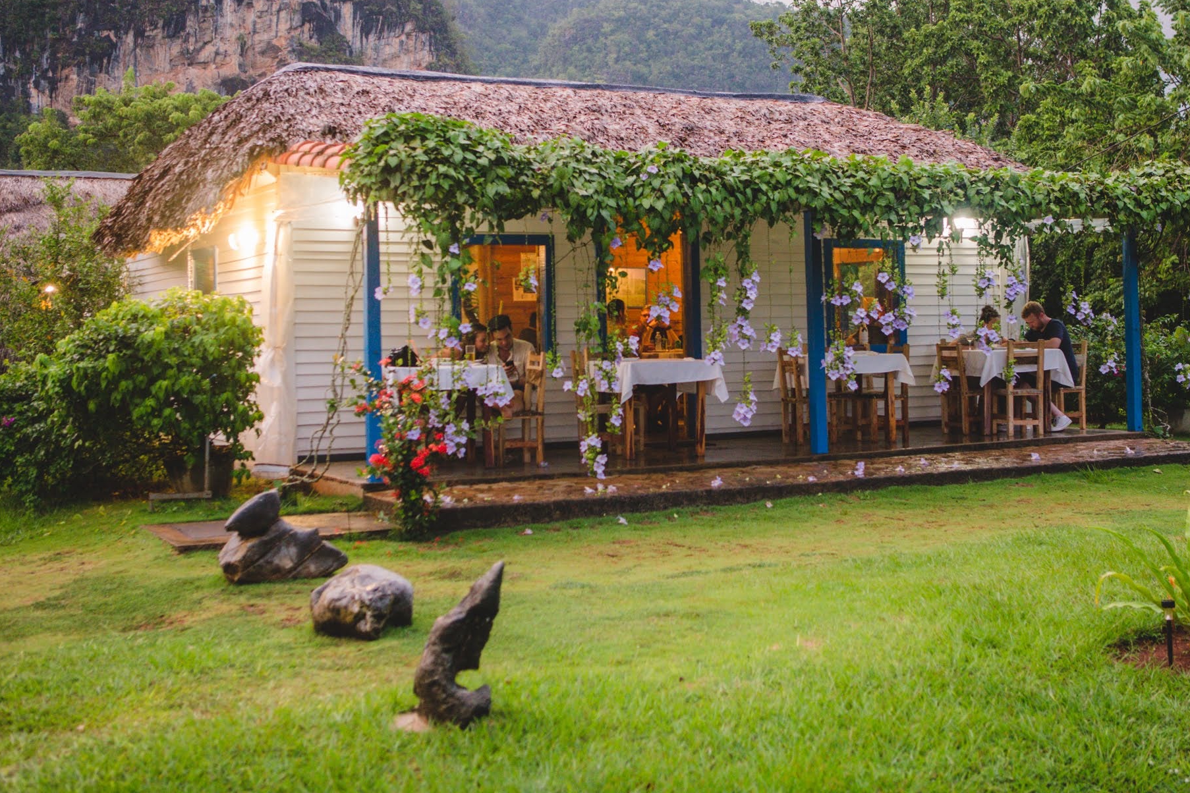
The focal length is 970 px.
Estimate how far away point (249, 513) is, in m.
5.375
